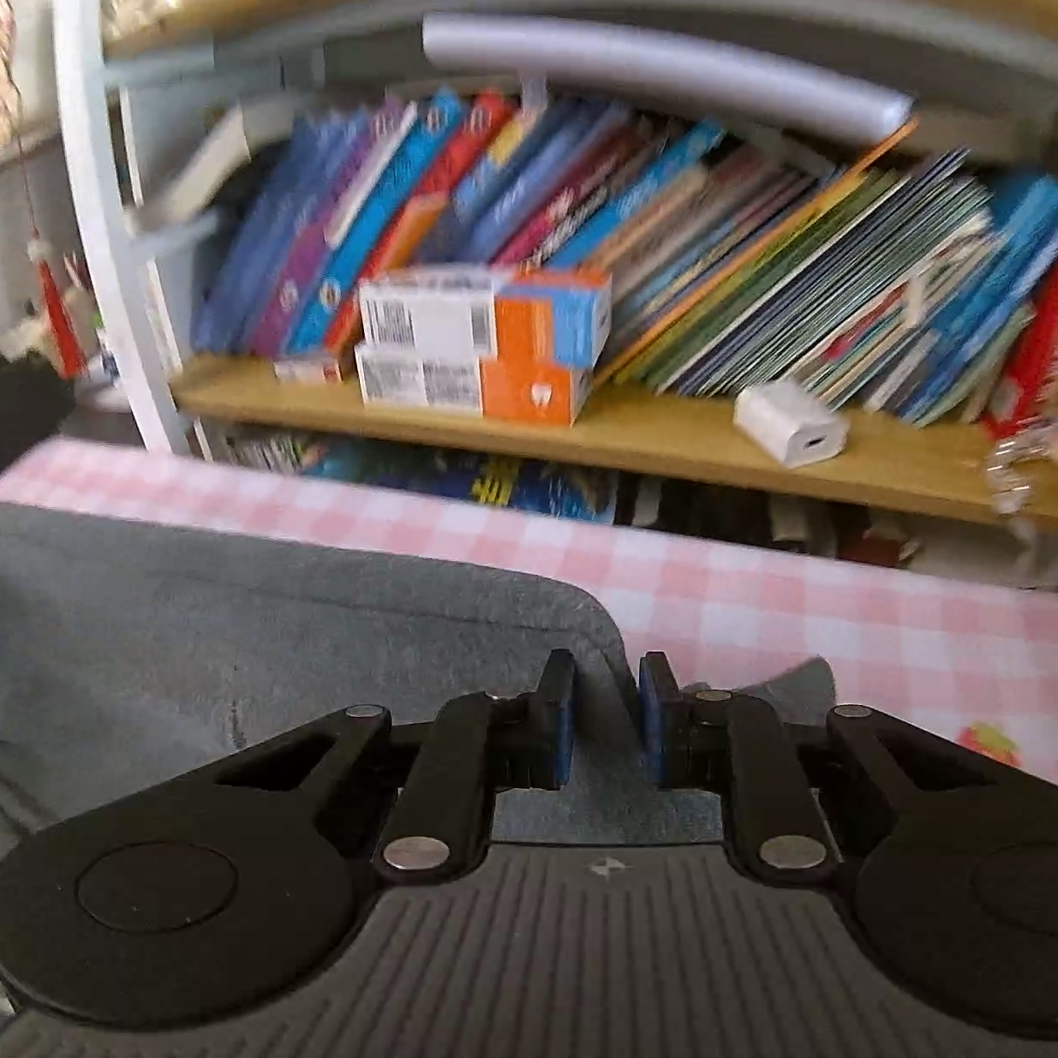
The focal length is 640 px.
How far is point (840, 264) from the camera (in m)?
0.322
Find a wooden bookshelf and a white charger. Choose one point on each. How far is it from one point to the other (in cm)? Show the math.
Wooden bookshelf: at (668, 451), depth ≈ 35.0 cm
White charger: at (791, 423), depth ≈ 32.5 cm
Offset in the image plane ≈ 6.4 cm
Depth offset = 35.0 - 32.5 = 2.5 cm
Distance = √(offset in the image plane² + depth offset²) = √(6.4² + 2.5²) = 6.9 cm
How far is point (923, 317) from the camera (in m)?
0.330
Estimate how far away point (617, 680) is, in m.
0.130
